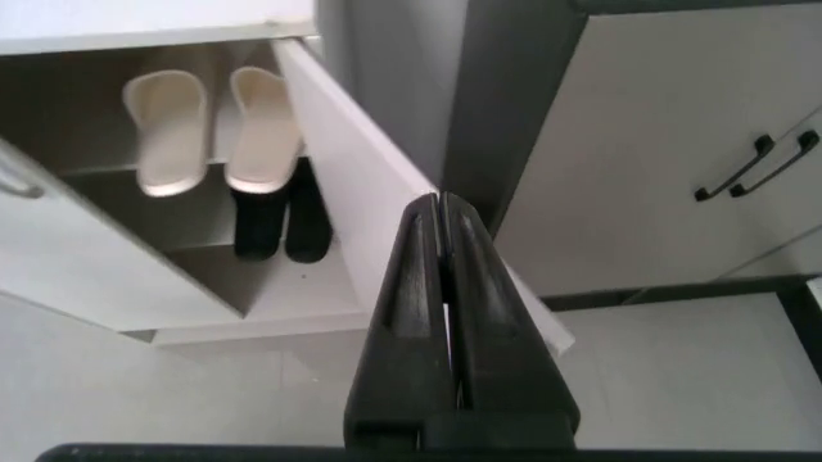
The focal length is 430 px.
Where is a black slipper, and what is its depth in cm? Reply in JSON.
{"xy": [261, 207], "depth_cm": 74.7}
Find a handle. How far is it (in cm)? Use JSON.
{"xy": [763, 145], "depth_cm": 48.7}
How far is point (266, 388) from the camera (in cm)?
102.6
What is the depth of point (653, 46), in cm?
34.9
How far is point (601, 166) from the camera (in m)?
0.499
